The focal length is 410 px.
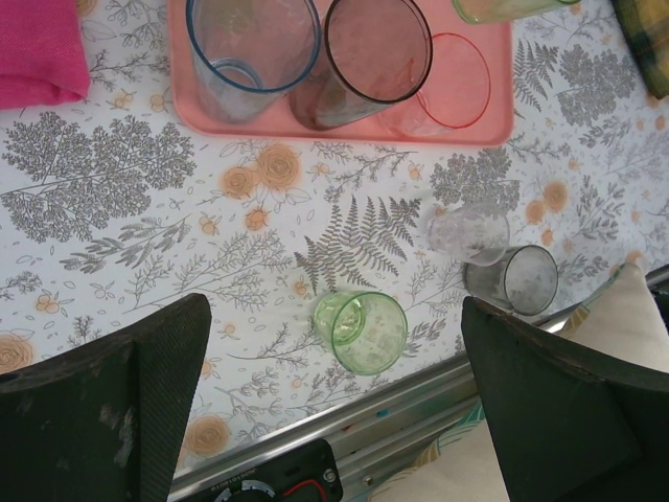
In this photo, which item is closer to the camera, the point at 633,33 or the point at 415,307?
the point at 415,307

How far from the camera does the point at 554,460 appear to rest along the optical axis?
0.085 m

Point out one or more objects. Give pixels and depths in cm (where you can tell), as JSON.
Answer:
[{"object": "blue-rimmed tumbler", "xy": [251, 46], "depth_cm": 34.6}, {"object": "smoky tumbler", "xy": [371, 52], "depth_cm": 32.4}, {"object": "grey glass", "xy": [517, 280]}, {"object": "floral tablecloth", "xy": [157, 209], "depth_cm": 36.5}, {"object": "clear glass", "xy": [467, 235]}]

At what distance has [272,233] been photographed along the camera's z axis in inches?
15.83

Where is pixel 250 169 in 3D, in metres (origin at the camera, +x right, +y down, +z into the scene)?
(-0.077, -0.078, 0.393)

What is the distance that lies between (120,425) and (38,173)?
329 mm

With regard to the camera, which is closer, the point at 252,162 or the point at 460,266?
the point at 252,162

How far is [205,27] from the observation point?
0.288 meters

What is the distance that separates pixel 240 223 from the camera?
0.391m

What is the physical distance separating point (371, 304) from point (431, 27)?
314 mm

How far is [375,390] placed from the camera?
447 millimetres

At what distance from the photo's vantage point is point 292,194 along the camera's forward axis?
0.407 metres

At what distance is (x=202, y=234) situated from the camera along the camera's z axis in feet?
1.244

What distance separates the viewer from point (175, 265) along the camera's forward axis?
0.372 m

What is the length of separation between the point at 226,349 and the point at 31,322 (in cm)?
16.1

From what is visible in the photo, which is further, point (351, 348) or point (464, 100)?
point (464, 100)

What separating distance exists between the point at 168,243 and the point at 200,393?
144 mm

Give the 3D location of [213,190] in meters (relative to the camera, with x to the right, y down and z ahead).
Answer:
(-0.109, -0.057, 0.382)
